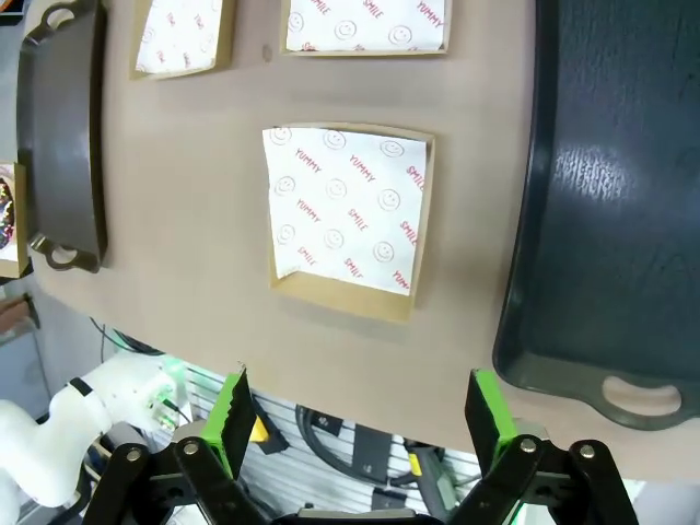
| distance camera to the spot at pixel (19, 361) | 270.6 centimeters |
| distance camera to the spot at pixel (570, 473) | 8.2 centimeters |
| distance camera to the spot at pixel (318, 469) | 65.3 centimeters |
